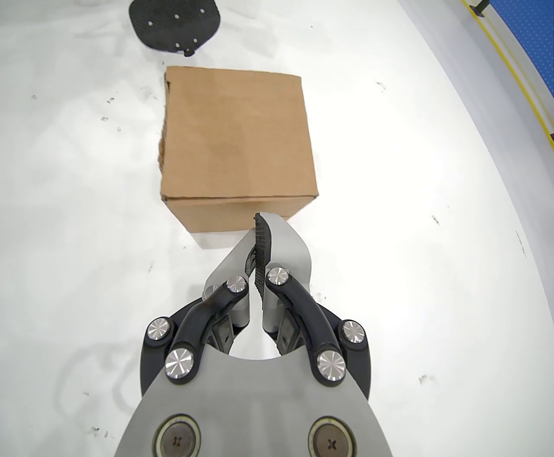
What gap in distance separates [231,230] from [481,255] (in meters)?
0.28

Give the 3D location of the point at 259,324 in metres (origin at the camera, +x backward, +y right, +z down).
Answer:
(-0.170, -0.006, 0.081)

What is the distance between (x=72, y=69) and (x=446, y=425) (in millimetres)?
495

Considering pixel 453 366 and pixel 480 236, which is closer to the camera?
pixel 453 366

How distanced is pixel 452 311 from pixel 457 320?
0.01 metres

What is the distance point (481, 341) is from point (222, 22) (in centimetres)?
45.5

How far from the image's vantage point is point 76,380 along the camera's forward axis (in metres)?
0.14

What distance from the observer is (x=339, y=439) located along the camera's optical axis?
0.05 meters

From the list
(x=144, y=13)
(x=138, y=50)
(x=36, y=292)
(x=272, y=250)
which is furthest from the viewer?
(x=138, y=50)

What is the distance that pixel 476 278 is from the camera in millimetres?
218

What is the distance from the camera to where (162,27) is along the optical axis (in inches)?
5.15

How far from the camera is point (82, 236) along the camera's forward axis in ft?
0.54

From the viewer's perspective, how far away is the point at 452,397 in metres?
0.18

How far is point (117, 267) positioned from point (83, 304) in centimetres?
3.5

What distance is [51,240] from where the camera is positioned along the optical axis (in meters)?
0.16

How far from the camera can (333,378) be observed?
2.17 inches

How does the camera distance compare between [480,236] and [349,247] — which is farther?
[480,236]

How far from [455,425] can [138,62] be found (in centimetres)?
47.5

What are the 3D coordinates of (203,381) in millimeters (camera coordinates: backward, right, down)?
(-57, -17, 43)

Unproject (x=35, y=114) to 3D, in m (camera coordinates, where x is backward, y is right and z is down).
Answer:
(-0.177, -0.208, -0.099)

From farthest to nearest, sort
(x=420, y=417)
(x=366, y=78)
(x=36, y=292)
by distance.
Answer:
1. (x=366, y=78)
2. (x=420, y=417)
3. (x=36, y=292)

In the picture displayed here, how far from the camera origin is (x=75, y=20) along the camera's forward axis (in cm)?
20.5
